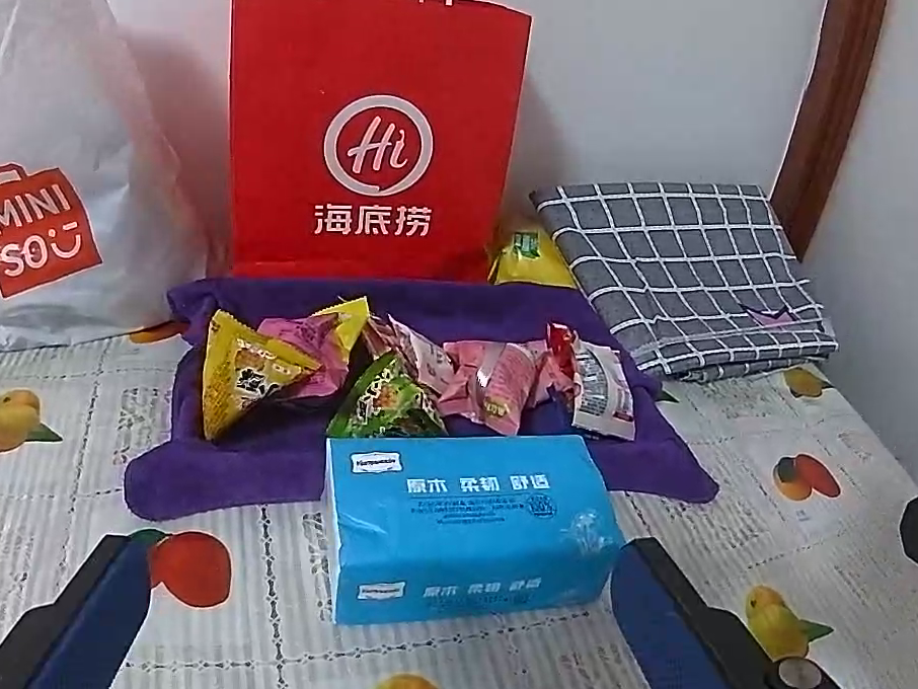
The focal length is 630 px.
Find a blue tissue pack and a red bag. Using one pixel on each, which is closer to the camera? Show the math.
Blue tissue pack: at (444, 527), depth ≈ 30.2 cm
Red bag: at (371, 106), depth ≈ 43.8 cm
Depths: 30.2 < 43.8
Closer: blue tissue pack
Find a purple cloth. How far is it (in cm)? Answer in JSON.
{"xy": [270, 458], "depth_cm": 36.0}
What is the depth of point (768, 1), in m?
0.521
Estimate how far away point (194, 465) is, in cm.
35.0
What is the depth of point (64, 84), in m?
0.335
